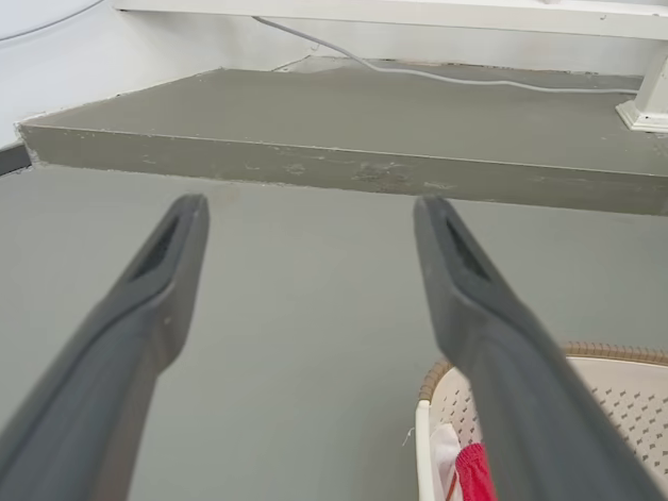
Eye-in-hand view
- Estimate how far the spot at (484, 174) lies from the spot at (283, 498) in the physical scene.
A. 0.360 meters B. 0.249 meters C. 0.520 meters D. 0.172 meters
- C
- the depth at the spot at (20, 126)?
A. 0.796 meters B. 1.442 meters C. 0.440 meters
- A
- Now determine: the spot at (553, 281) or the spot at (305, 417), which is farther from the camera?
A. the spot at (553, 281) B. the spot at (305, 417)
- A
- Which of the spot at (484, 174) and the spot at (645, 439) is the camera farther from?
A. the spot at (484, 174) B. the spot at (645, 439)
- A
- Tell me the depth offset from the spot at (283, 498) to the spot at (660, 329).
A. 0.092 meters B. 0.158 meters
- B
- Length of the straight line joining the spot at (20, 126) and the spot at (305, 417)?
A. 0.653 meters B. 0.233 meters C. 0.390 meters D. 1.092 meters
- A
